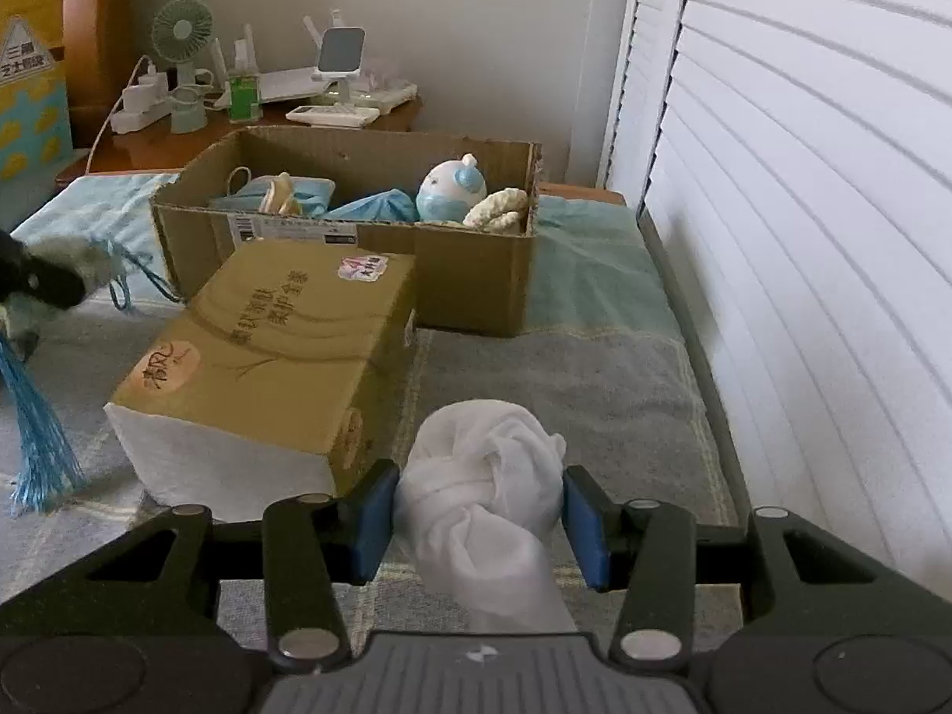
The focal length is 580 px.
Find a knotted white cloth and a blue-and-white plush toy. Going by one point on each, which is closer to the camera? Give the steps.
Knotted white cloth: pixel (477, 508), depth ≈ 11.8 cm
Blue-and-white plush toy: pixel (451, 188), depth ≈ 35.9 cm
Compare the depths: 11.8 < 35.9
Closer: knotted white cloth
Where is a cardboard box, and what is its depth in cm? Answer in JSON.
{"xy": [468, 273], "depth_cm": 29.5}
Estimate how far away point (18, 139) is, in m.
0.66
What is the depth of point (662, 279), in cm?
41.3
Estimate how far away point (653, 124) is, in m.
0.49
